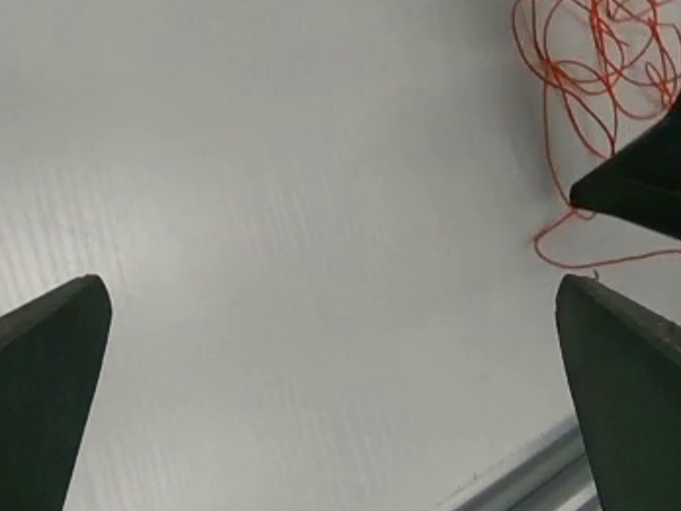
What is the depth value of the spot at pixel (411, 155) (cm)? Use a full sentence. The picture puts the spot at pixel (411, 155) at a depth of 38.4 cm.
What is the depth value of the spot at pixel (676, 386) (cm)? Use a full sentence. The picture puts the spot at pixel (676, 386) at a depth of 9.9 cm.
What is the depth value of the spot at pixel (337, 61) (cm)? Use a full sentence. The picture puts the spot at pixel (337, 61) at a depth of 35.9 cm.
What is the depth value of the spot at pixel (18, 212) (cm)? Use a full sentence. The picture puts the spot at pixel (18, 212) at a depth of 26.7 cm.
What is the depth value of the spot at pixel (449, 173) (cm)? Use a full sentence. The picture puts the spot at pixel (449, 173) at a depth of 40.0 cm.
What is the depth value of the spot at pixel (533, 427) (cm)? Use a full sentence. The picture puts the spot at pixel (533, 427) at a depth of 42.8 cm.
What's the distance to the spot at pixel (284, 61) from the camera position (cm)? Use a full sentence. The range from the camera to the spot at pixel (284, 61) is 34.1 cm.
